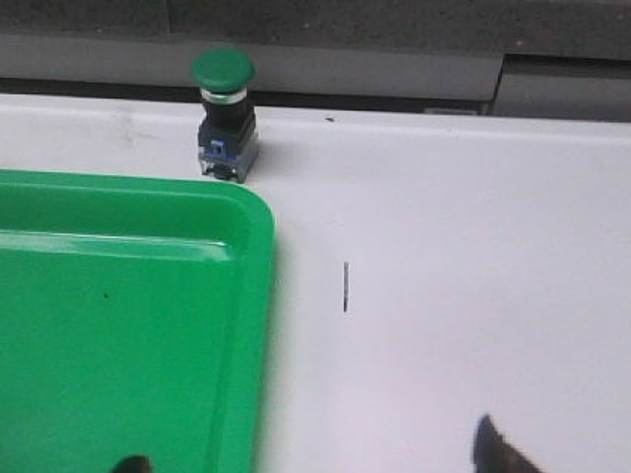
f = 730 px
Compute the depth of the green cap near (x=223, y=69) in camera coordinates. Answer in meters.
It's roughly 0.44 m from the lens.
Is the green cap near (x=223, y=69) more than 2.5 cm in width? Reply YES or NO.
YES
